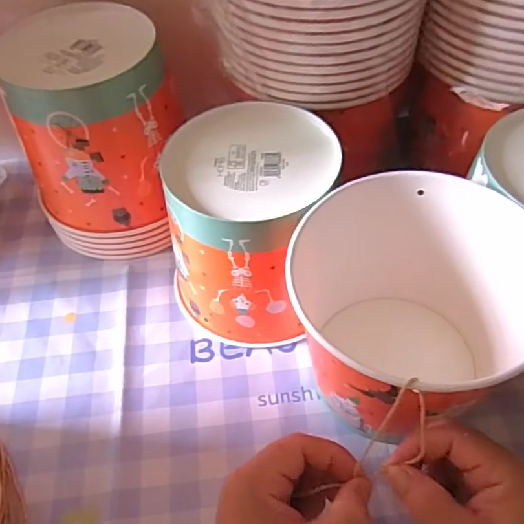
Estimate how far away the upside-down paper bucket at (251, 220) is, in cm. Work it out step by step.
Edge pixels: (250, 101), (251, 347)
Actual span ~ 20.2 cm
Apparent span = sqrt((251 - 250)**2 + (347 - 101)**2) = 246 px
Focal length ~ 500 px
Depth = focal length * actual span / apparent span = 500 * 20.2 / 246 = 41.1 cm
